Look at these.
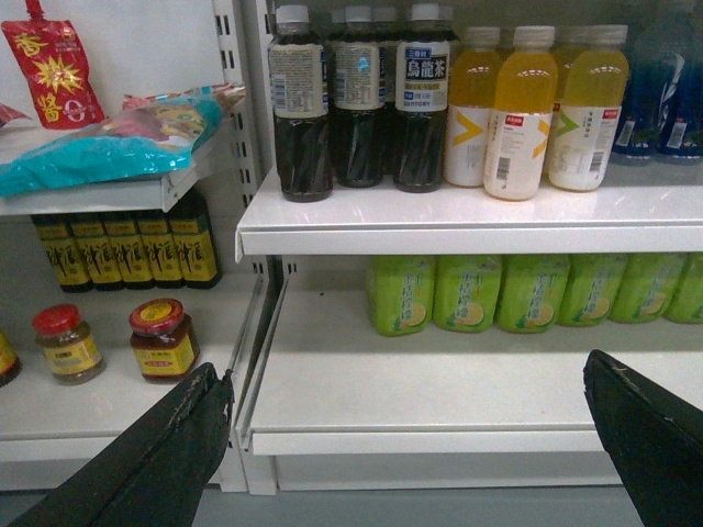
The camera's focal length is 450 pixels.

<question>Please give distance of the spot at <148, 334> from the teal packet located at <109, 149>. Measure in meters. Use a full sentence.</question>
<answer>The segment joining the spot at <148, 334> and the teal packet located at <109, 149> has a length of 0.27 metres.</answer>
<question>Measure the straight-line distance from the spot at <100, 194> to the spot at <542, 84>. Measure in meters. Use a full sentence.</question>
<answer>The Euclidean distance from the spot at <100, 194> to the spot at <542, 84> measures 0.47 metres.</answer>
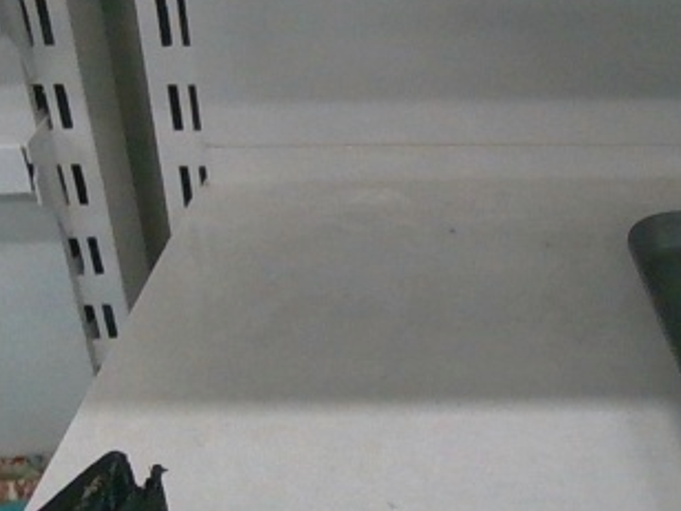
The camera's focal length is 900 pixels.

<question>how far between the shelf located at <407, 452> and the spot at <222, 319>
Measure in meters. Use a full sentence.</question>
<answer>Going straight from the shelf located at <407, 452> to the spot at <222, 319> covers 0.12 metres.</answer>
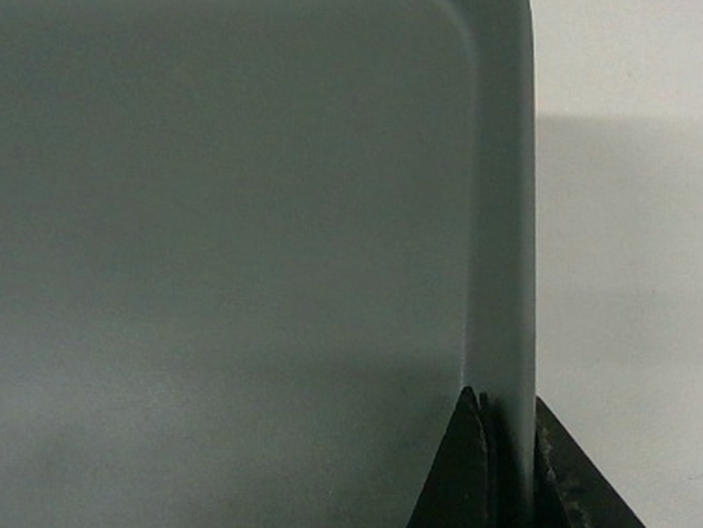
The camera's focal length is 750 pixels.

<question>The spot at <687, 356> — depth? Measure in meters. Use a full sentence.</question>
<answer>The spot at <687, 356> appears at a camera distance of 0.16 metres.</answer>
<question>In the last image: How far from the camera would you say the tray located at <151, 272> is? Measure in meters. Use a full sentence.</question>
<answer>The distance from the camera to the tray located at <151, 272> is 0.12 metres.</answer>
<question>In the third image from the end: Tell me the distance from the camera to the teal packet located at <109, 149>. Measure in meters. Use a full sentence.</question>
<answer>From the lens, the teal packet located at <109, 149> is about 0.43 metres away.</answer>
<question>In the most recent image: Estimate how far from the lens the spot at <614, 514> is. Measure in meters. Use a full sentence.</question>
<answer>From the lens, the spot at <614, 514> is about 0.07 metres away.</answer>
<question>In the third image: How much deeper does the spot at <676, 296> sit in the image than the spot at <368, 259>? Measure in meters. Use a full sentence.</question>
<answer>The depth of the spot at <676, 296> exceeds that of the spot at <368, 259> by 0.05 metres.</answer>
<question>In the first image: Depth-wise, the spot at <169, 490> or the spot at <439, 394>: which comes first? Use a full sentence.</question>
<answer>Between the spot at <169, 490> and the spot at <439, 394>, the one more in the foreground is the spot at <169, 490>.</answer>
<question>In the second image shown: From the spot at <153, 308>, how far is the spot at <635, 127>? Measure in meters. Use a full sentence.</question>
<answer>A straight line from the spot at <153, 308> to the spot at <635, 127> would be 0.28 metres long.</answer>
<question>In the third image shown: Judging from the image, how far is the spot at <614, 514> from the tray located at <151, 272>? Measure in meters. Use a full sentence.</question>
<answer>The segment joining the spot at <614, 514> and the tray located at <151, 272> has a length of 0.08 metres.</answer>
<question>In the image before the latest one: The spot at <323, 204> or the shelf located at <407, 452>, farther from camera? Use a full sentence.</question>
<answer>Ranking the spot at <323, 204> and the shelf located at <407, 452> by depth, the farther comes out as the spot at <323, 204>.</answer>
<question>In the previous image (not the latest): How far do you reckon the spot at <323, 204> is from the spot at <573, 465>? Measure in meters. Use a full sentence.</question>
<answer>Measured point to point, the spot at <323, 204> and the spot at <573, 465> are 0.24 metres apart.</answer>
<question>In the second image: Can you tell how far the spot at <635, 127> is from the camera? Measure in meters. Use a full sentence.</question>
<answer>By my estimate, the spot at <635, 127> is 0.50 metres from the camera.</answer>
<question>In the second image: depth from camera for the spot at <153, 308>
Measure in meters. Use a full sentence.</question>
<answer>The range from the camera to the spot at <153, 308> is 0.42 metres.</answer>
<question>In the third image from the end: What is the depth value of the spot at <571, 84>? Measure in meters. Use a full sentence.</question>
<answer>Looking through the camera, the spot at <571, 84> is about 0.51 metres away.</answer>
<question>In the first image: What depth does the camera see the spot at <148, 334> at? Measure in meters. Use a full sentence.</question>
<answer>The image puts the spot at <148, 334> at a depth of 0.60 metres.</answer>
